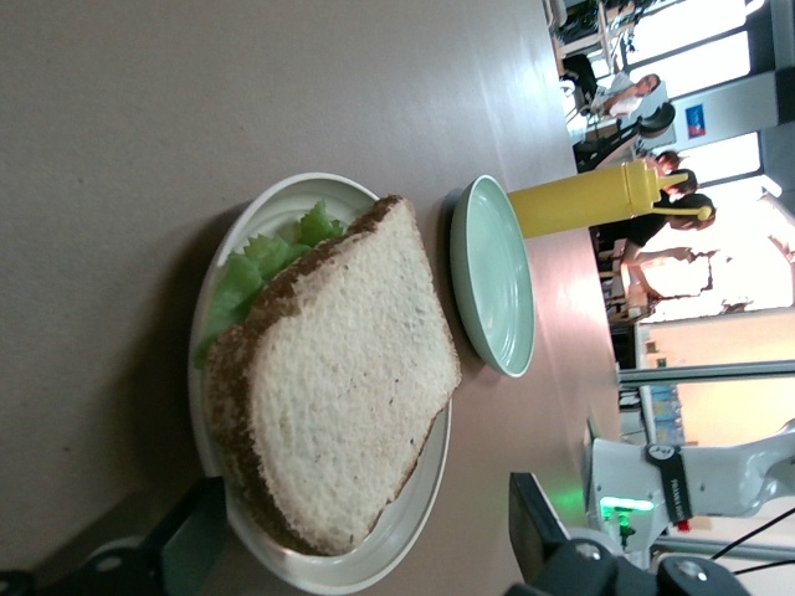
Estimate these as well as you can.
horizontal and vertical gripper correction for the lettuce: 4 cm left, then 7 cm up.
left or right from the gripper to the sandwich: Left.
Cam view up-or-down from the gripper axis for the sandwich: Up.
